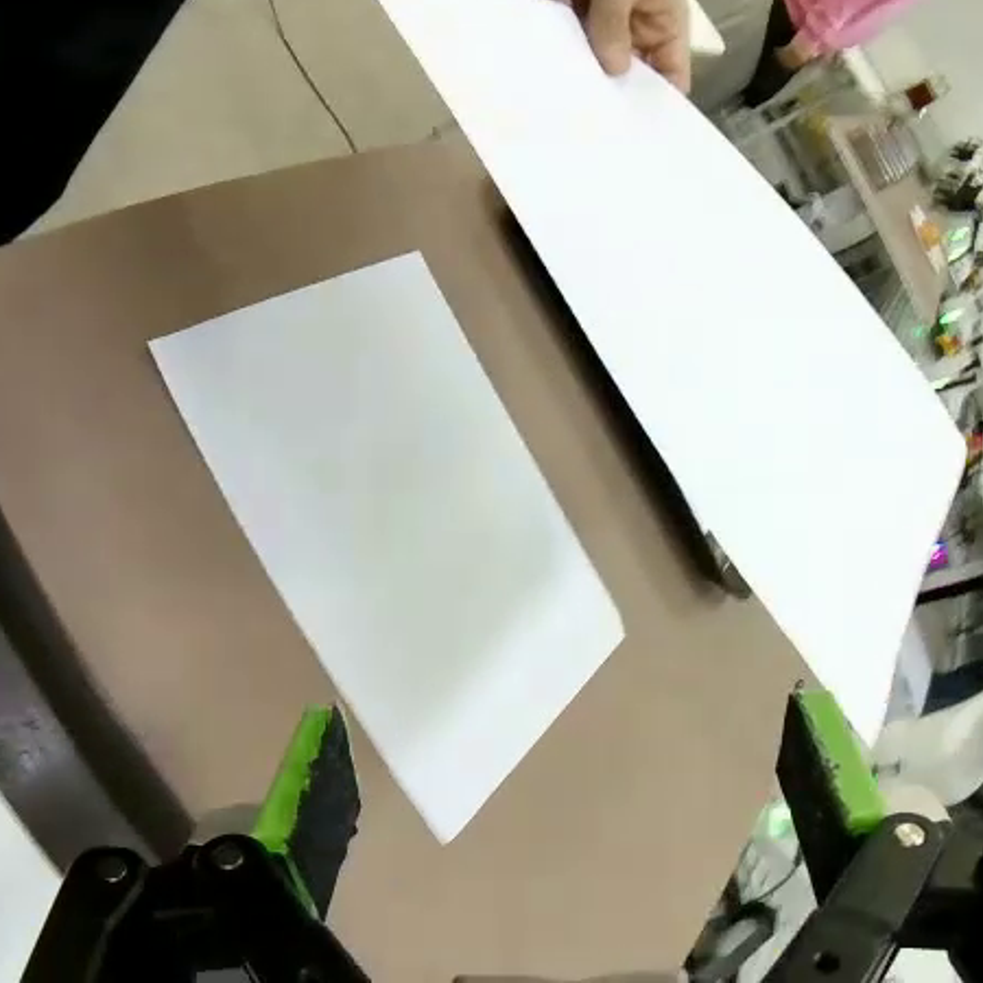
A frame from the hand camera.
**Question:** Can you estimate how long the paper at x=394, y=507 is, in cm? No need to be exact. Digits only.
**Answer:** 30

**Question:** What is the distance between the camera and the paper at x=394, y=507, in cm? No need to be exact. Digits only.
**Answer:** 43

